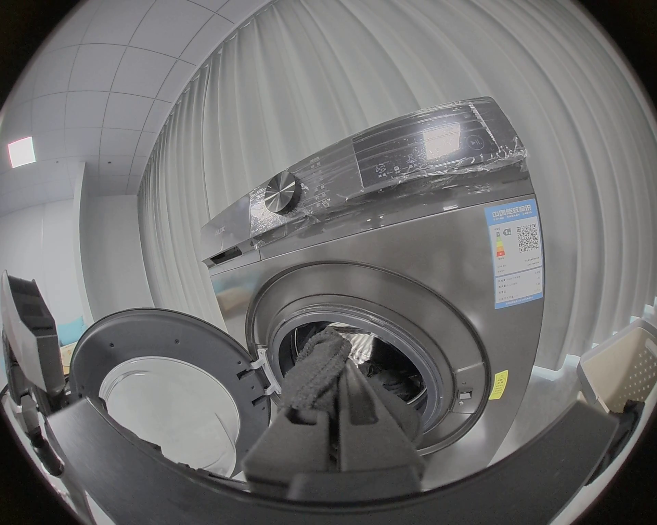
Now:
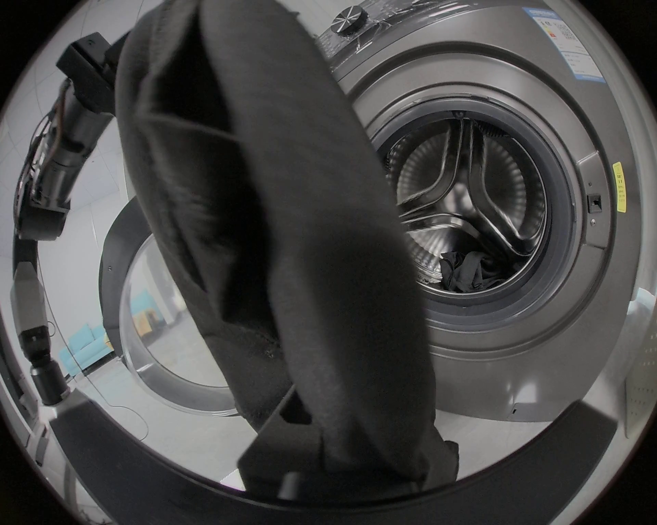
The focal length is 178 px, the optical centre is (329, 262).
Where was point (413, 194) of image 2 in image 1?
hidden
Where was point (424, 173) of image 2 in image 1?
hidden
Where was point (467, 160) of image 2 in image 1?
hidden
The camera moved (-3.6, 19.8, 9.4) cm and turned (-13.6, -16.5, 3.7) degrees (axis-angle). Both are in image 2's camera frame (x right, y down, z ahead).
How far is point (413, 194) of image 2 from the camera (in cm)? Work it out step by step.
Match in image 1: hidden, so can't triangulate
Depth ≈ 46.9 cm
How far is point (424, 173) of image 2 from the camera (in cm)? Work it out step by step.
Match in image 1: hidden, so can't triangulate
Depth ≈ 42.2 cm
